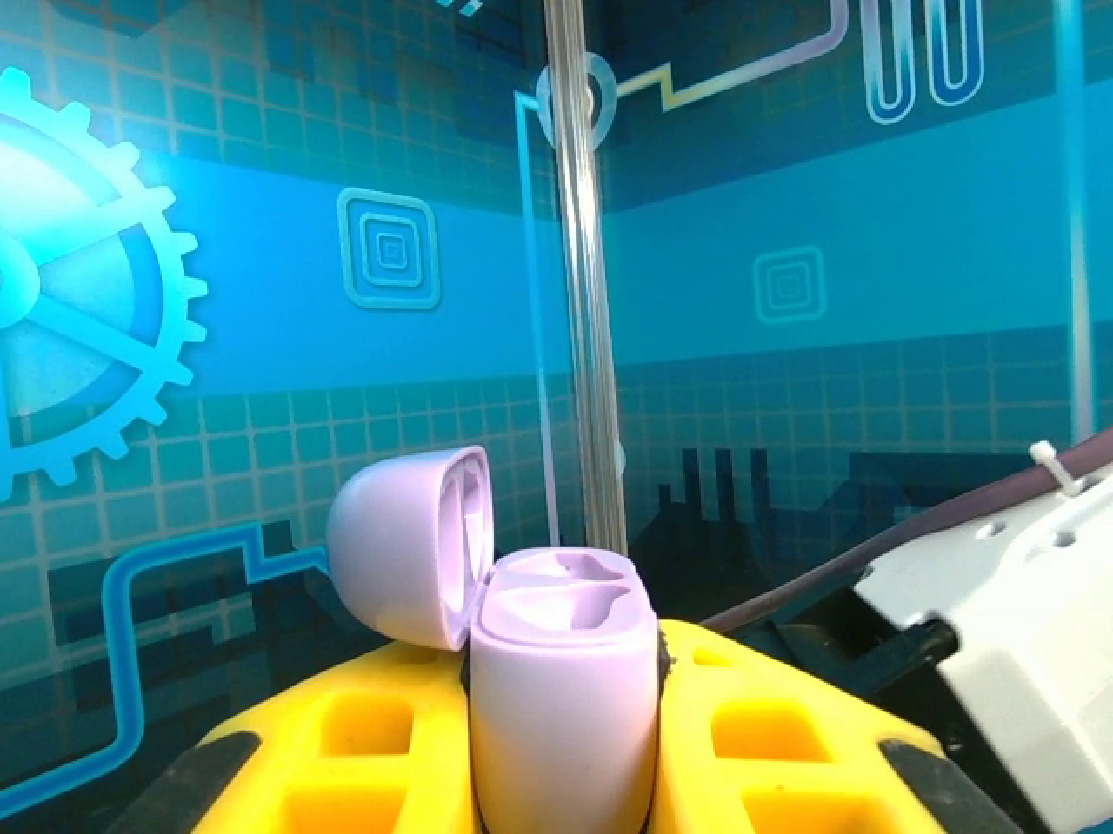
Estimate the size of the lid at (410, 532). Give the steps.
Actual size ≈ 2.1 cm
Endpoints: (410, 456), (410, 642)
Size in pixels = 642 - 456 = 186 px
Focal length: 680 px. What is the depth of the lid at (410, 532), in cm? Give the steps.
Distance from the camera = focal length * actual size / size in pixels = 680 * 2.1 / 186 = 7.7 cm
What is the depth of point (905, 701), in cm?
14.5
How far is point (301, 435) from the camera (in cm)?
59.7
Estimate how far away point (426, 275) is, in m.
0.705
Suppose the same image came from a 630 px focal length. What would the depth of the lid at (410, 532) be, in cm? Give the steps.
Distance from the camera = focal length * actual size / size in pixels = 630 * 2.1 / 186 = 7.1 cm
